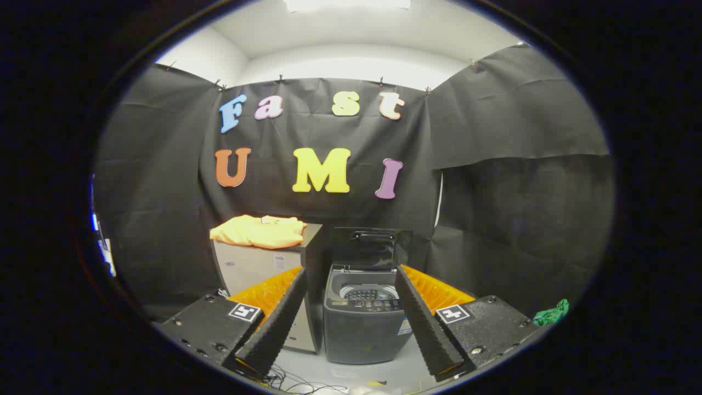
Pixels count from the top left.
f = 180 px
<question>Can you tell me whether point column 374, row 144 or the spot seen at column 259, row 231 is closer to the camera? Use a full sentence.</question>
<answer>Of the spot seen at column 259, row 231 and point column 374, row 144, the one nearer the lens is the spot seen at column 259, row 231.</answer>
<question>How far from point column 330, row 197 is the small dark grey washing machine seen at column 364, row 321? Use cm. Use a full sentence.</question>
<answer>Going straight from the small dark grey washing machine seen at column 364, row 321 to point column 330, row 197 covers 82.9 cm.</answer>
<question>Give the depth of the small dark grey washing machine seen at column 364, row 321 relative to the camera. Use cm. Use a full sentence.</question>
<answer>The camera is separated from the small dark grey washing machine seen at column 364, row 321 by 44.4 cm.</answer>
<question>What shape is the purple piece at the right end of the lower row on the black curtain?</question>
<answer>A capital letter I</answer>
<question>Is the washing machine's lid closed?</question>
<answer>No, the washing machine's lid is open.</answer>
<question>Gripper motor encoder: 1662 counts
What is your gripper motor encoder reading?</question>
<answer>My gripper motor encoder reads 1662 counts.</answer>
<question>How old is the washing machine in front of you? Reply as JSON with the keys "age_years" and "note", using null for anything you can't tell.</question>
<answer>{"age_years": null, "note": "The washing machine's age can't be told from the photo."}</answer>
